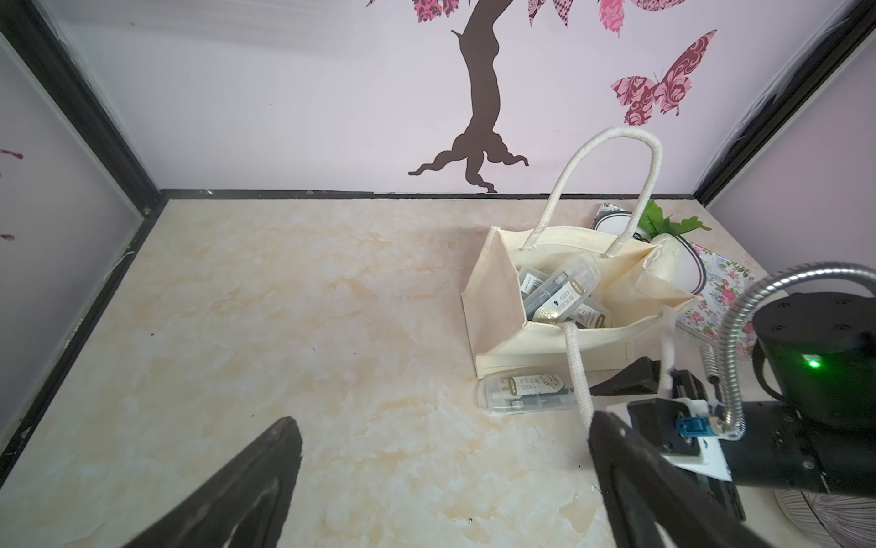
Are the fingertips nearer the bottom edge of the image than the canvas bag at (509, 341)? yes
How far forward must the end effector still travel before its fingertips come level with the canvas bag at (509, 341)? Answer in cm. 19.5
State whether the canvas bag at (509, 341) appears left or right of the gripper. right
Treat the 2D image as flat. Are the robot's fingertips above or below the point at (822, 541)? above
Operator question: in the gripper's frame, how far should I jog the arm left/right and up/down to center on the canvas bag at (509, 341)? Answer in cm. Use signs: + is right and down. [7.3, 13.0]
